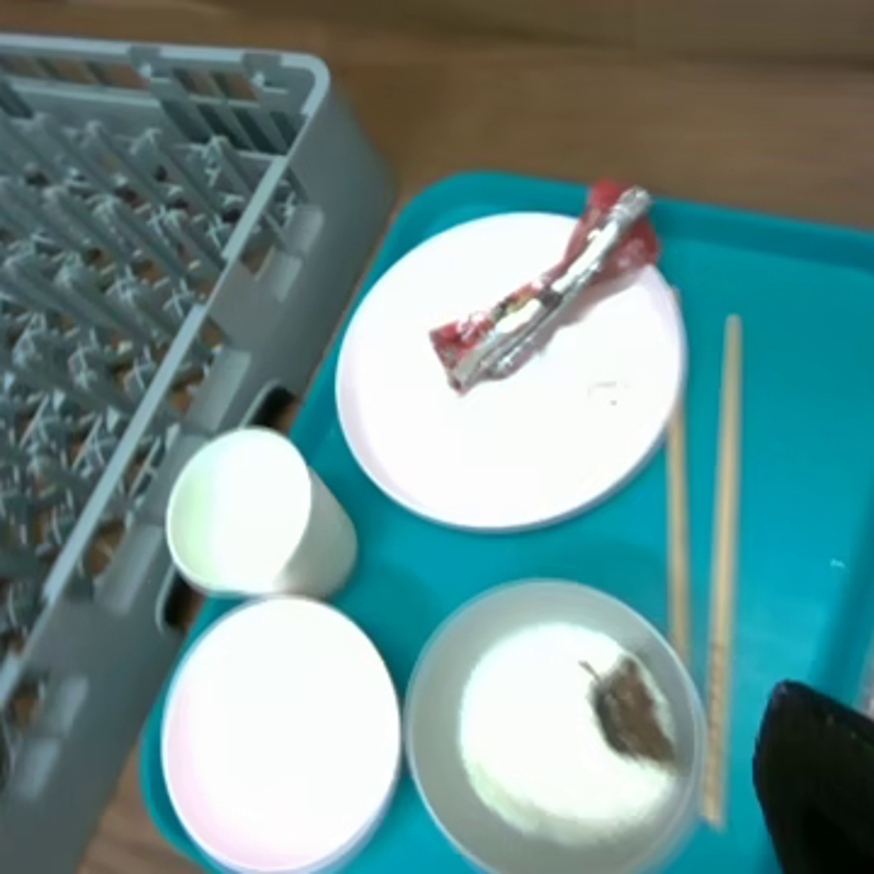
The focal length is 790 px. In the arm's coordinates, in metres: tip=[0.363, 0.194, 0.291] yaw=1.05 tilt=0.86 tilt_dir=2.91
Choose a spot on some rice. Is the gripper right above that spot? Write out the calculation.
Rice: at (574, 792)
Going straight down, the gripper lands at: (583, 746)
Offset right in the picture ≈ -0.006 m
Offset up in the picture ≈ -0.018 m
Picture right, in the arm's axes = (cos(yaw), sin(yaw)) = (cos(1.05), sin(1.05)) = (0.498, 0.867)
Picture up, in the arm's axes = (-sin(yaw), cos(yaw)) = (-0.867, 0.498)
Move = offset right · picture right + offset up · picture up = -0.006 · (0.498, 0.867) + (-0.018) · (-0.867, 0.498) = (0.013, -0.014) m
New position = tip + move = (0.363, 0.194) + (0.013, -0.014) = (0.376, 0.180) m
Length of the move = √(0.013² + (-0.014)²) = 0.019 m
Lined up (within 0.02 m)? 0.019 < 0.02, so yes
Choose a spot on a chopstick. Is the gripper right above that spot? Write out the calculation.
Chopstick: at (727, 501)
Going straight down, the gripper lands at: (583, 746)
Offset right in the picture ≈ 0.074 m
Offset up in the picture ≈ 0.107 m
Picture right, in the arm's axes = (cos(yaw), sin(yaw)) = (cos(1.05), sin(1.05)) = (0.498, 0.867)
Picture up, in the arm's axes = (-sin(yaw), cos(yaw)) = (-0.867, 0.498)
Move = offset right · picture right + offset up · picture up = 0.074 · (0.498, 0.867) + 0.107 · (-0.867, 0.498) = (-0.056, 0.117) m
New position = tip + move = (0.363, 0.194) + (-0.056, 0.117) = (0.307, 0.311) m
Length of the move = √((-0.056)² + 0.117²) = 0.130 m
Lined up (within 0.02 m)? 0.130 ≥ 0.02, so no
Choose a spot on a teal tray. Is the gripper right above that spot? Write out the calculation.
Teal tray: at (846, 302)
Going straight down, the gripper lands at: (583, 746)
Offset right in the picture ≈ 0.144 m
Offset up in the picture ≈ 0.204 m
Picture right, in the arm's axes = (cos(yaw), sin(yaw)) = (cos(1.05), sin(1.05)) = (0.498, 0.867)
Picture up, in the arm's axes = (-sin(yaw), cos(yaw)) = (-0.867, 0.498)
Move = offset right · picture right + offset up · picture up = 0.144 · (0.498, 0.867) + 0.204 · (-0.867, 0.498) = (-0.105, 0.226) m
New position = tip + move = (0.363, 0.194) + (-0.105, 0.226) = (0.258, 0.420) m
Length of the move = √((-0.105)² + 0.226²) = 0.249 m
Lined up (within 0.02 m)? 0.249 ≥ 0.02, so no
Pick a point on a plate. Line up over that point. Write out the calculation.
Plate: at (498, 457)
Going straight down, the gripper lands at: (583, 746)
Offset right in the picture ≈ -0.031 m
Offset up in the picture ≈ 0.140 m
Picture right, in the arm's axes = (cos(yaw), sin(yaw)) = (cos(1.05), sin(1.05)) = (0.498, 0.867)
Picture up, in the arm's axes = (-sin(yaw), cos(yaw)) = (-0.867, 0.498)
Move = offset right · picture right + offset up · picture up = -0.031 · (0.498, 0.867) + 0.140 · (-0.867, 0.498) = (-0.137, 0.043) m
New position = tip + move = (0.363, 0.194) + (-0.137, 0.043) = (0.226, 0.237) m
Length of the move = √((-0.137)² + 0.043²) = 0.144 m
Lined up to begin with (within 0.02 m)? 0.144 ≥ 0.02, so no
